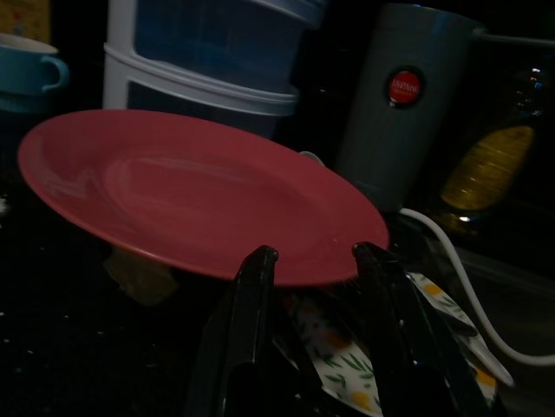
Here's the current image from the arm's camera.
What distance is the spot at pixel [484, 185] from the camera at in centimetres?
approximately 48.7cm

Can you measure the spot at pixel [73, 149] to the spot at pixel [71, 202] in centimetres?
approximately 7.6cm

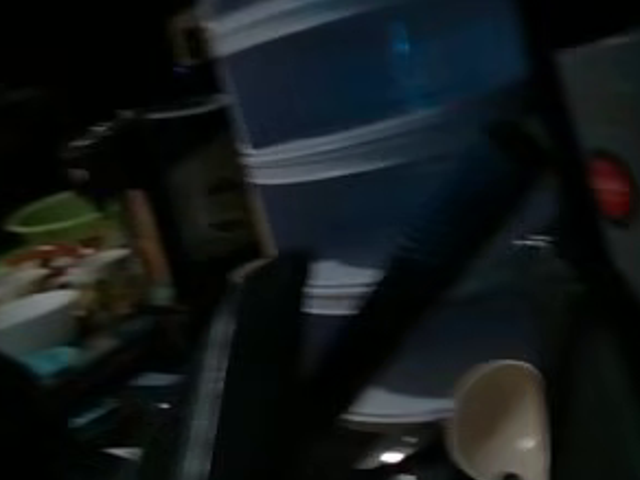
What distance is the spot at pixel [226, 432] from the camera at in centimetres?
approximately 7.3cm

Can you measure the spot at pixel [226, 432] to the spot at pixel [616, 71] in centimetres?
approximately 42.4cm

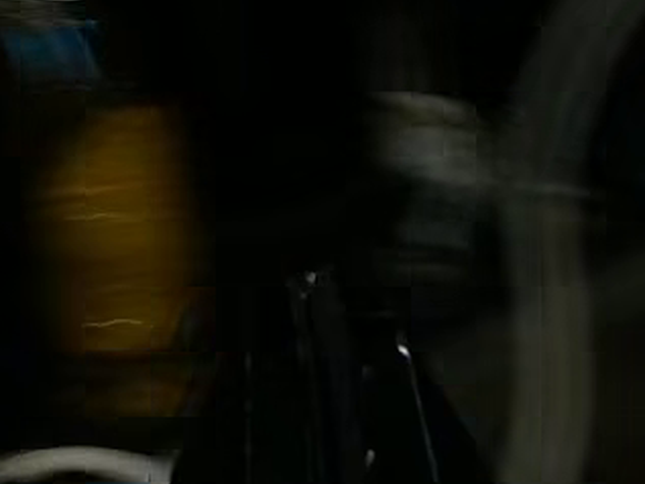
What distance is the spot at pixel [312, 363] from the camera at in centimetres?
approximately 8.2cm

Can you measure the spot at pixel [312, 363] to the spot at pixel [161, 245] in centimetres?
approximately 36.0cm

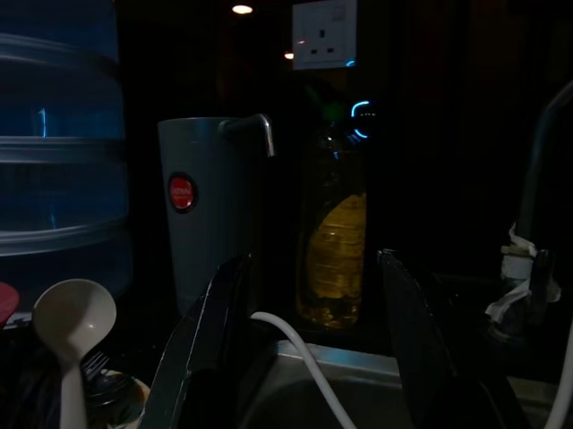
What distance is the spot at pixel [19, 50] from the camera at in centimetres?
approximately 34.8cm

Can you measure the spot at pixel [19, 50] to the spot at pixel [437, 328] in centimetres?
approximately 43.4cm

